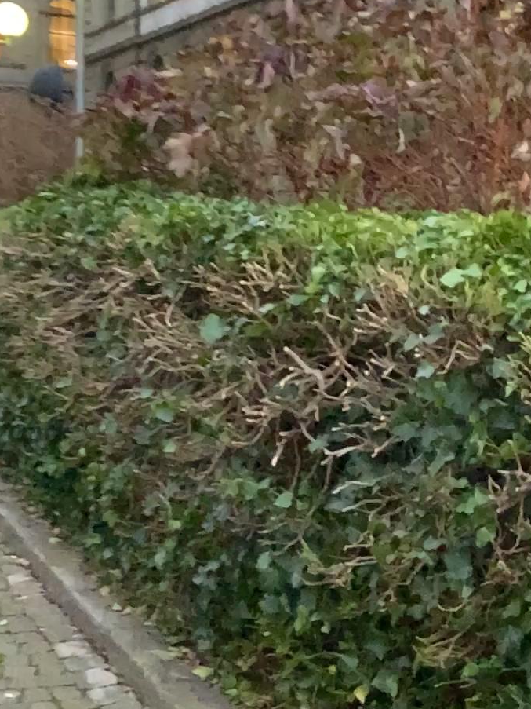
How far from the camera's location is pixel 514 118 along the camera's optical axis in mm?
4405

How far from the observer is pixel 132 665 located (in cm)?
402

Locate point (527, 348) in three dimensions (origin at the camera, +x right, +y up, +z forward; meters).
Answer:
(0.52, 0.01, 2.47)

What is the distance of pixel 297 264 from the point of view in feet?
12.0

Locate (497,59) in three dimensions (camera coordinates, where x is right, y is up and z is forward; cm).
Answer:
(86, 109, 455)

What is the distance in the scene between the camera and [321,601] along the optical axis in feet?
10.7

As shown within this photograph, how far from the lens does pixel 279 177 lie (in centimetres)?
491

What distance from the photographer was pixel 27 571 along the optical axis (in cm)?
504

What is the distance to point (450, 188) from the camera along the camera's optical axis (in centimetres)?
428

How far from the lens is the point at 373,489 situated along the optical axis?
3014 millimetres

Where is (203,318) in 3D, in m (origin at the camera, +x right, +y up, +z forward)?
(-0.19, 0.11, 3.84)

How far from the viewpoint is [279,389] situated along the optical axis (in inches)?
135
